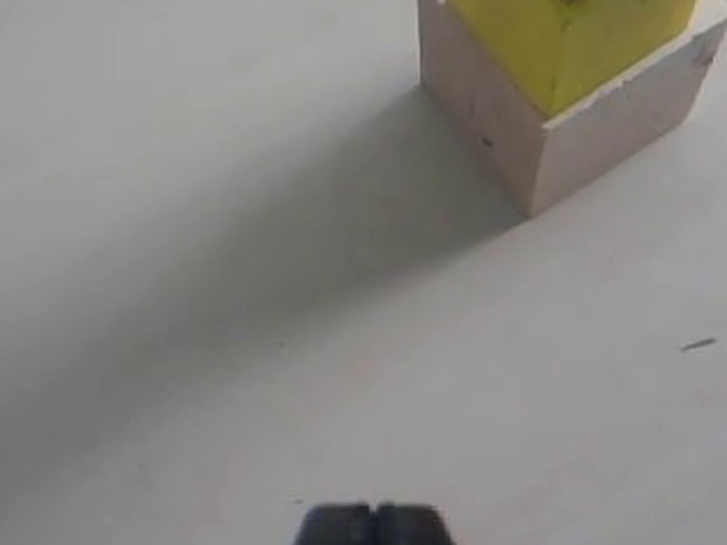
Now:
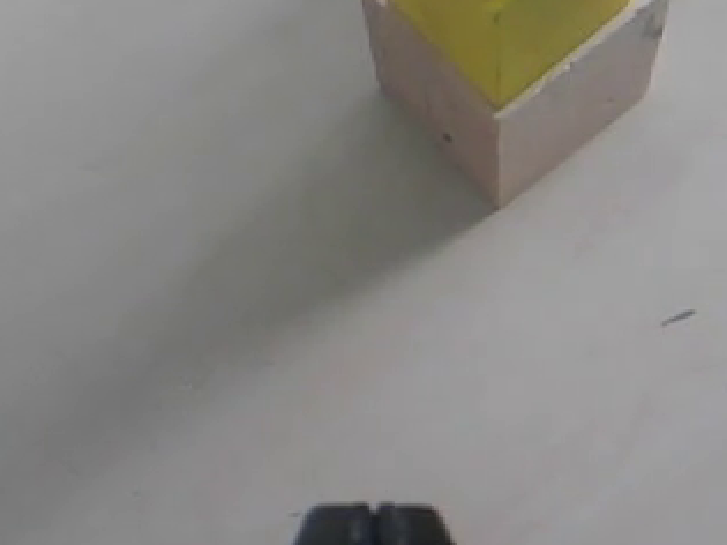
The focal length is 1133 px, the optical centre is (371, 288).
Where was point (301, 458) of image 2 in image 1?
[309, 445]
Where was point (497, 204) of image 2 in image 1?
[529, 213]
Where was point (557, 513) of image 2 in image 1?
[559, 526]
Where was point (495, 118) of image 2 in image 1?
[543, 128]
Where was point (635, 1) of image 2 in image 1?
[693, 26]
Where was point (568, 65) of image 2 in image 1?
[621, 84]
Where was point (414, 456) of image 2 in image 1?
[422, 454]
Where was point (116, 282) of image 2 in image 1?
[140, 251]
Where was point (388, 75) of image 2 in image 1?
[433, 73]
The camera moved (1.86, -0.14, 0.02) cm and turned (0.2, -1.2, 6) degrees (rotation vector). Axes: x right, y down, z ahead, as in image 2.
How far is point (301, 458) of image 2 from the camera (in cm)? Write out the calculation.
Same point in image 1: (309, 445)
Lens distortion: small
With the camera's turn undone = (309, 445) rotated by (-0.2, 1.2, -6) degrees = (350, 453)
Parallax in x = 350 - 301 = 49 px
Pixels from centre = 350 - 371 = -21 px
Depth = (focal length · move right - pixels from centre · move ahead) / parallax = (1133 · 1.86 - (-21) · 0.02) / 49 = (2107.38 - (-0.42)) / 49 = 2107.8 / 49 = 43.0 cm
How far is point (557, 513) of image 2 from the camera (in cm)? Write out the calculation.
Same point in image 1: (559, 526)
Lens distortion: small
With the camera's turn undone = (559, 526) rotated by (-0.2, 1.2, -6) degrees = (608, 509)
Parallax in x = 608 - 557 = 51 px
Pixels from centre = 608 - 371 = 237 px
Depth = (focal length · move right - pixels from centre · move ahead) / parallax = (1133 · 1.86 - 237 · 0.02) / 51 = (2107.38 - 4.74) / 51 = 2102.64 / 51 = 41.2 cm
